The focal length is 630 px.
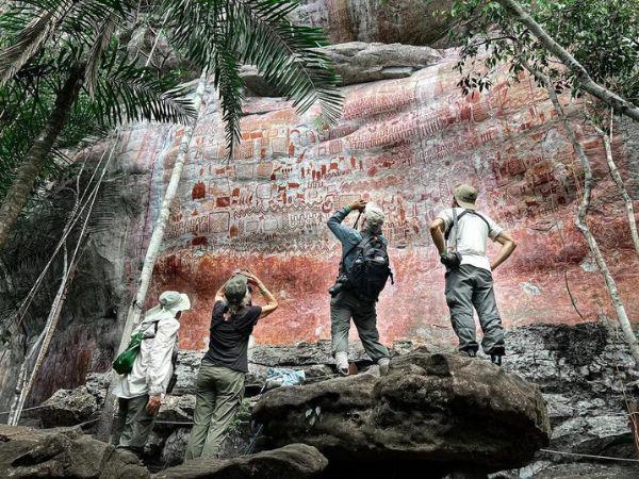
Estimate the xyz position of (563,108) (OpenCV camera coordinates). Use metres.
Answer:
(3.83, -2.06, 9.83)

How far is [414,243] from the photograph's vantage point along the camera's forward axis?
414 inches

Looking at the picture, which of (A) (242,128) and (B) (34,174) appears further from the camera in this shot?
(A) (242,128)

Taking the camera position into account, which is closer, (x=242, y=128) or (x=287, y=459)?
(x=287, y=459)

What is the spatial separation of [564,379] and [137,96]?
6.06 m

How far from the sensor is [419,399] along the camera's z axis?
4.48 m

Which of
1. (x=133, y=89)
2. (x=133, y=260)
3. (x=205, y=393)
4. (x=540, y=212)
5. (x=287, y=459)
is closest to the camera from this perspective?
(x=287, y=459)

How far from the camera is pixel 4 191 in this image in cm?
891

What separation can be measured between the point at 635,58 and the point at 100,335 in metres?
9.38

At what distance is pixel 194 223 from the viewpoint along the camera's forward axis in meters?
11.5

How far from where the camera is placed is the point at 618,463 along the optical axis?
600cm

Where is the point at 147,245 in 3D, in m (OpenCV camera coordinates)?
(-3.14, 0.11, 11.44)

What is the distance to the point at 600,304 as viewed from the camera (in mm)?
8398

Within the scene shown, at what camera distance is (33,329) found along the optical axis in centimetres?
1233

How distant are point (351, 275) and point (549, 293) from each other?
442 centimetres

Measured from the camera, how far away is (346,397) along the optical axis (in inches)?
191

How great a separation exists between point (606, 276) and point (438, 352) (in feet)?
9.66

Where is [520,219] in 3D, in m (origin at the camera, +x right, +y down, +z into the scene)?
(3.13, -0.31, 9.78)

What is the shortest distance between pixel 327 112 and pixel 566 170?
4732mm

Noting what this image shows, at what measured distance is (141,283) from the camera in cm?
762

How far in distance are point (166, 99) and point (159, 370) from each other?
3.92 metres

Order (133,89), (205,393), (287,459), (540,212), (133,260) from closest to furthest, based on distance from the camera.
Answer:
(287,459), (205,393), (133,89), (540,212), (133,260)

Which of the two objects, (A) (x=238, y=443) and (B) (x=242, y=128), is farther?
(B) (x=242, y=128)
